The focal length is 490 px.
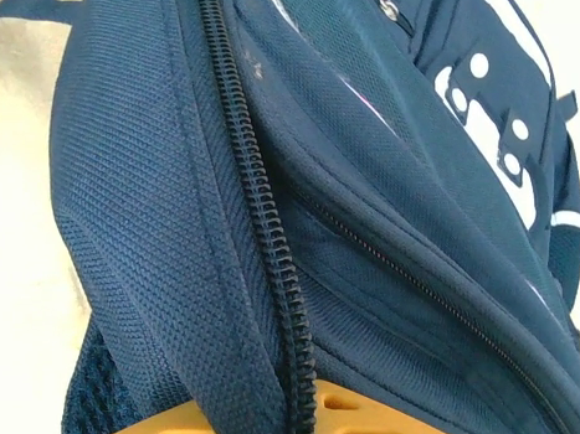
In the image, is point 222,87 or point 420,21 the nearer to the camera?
point 222,87

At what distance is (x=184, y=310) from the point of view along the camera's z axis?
0.07 metres

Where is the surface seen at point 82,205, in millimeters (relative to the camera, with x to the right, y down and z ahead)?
(-35, -2, 83)

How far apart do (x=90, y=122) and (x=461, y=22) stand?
30.3cm

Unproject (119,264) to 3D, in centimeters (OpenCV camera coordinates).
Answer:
(-2.7, 0.8, 7.7)

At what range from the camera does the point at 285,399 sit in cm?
6.7

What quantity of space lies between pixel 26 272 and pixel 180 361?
0.712 ft

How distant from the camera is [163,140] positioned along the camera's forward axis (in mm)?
82

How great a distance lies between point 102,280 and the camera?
85mm

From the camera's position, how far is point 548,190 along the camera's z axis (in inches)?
13.87

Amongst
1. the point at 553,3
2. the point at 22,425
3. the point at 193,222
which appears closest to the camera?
the point at 193,222

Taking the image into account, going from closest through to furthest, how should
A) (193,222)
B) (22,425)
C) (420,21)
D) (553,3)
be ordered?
(193,222) < (22,425) < (420,21) < (553,3)

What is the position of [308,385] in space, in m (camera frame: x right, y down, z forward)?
(0.003, 0.024, 0.069)

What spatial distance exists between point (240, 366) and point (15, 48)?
0.26 m

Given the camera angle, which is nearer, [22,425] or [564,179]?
[22,425]

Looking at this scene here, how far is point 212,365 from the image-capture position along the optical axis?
0.07 meters

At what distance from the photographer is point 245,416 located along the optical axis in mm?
65

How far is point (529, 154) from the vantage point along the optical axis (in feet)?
1.14

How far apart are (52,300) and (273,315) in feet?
0.73

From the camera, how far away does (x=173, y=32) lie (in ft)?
0.30

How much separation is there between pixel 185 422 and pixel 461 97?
289mm
